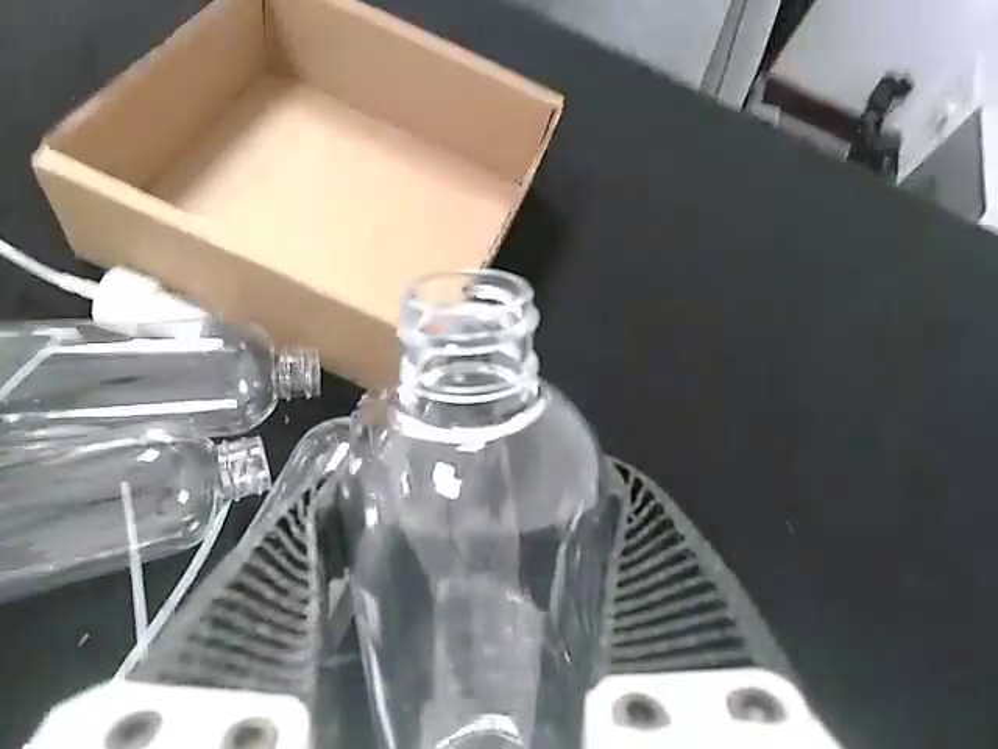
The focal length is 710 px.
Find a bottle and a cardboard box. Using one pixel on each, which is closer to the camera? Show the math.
Bottle: pixel (74, 375), depth ~ 23.8 cm
Cardboard box: pixel (303, 156), depth ~ 32.9 cm
Comparison: 23.8 < 32.9
Closer: bottle
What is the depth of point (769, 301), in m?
0.340
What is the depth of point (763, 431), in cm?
30.2
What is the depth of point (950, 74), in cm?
137.1
